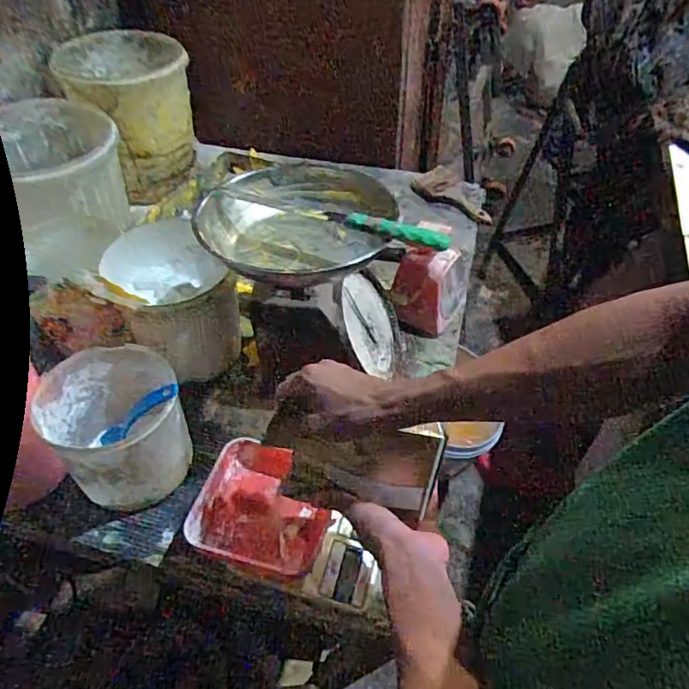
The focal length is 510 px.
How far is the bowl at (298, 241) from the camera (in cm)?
69.9
